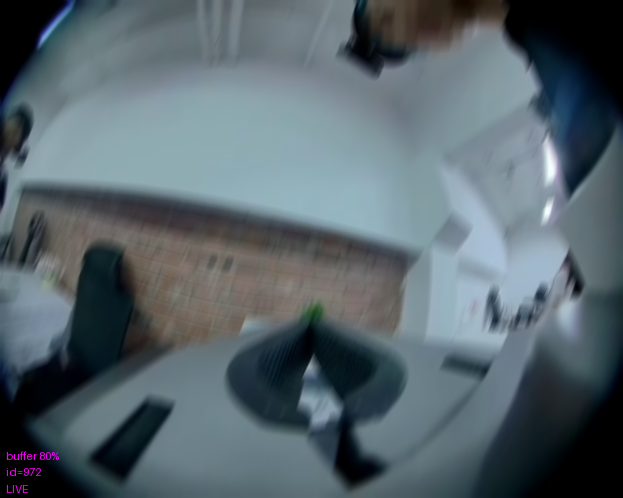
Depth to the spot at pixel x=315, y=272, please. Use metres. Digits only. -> 0.714
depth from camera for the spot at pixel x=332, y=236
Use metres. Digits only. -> 0.774
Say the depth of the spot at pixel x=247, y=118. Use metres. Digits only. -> 0.596
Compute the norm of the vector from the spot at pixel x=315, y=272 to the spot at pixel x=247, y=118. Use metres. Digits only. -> 0.907
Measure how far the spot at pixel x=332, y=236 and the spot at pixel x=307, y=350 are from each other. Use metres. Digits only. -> 0.700
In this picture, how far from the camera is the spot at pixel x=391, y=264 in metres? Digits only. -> 0.877
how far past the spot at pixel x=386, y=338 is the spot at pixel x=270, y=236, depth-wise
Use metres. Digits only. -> 0.603
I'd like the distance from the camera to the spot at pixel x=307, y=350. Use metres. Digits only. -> 0.096
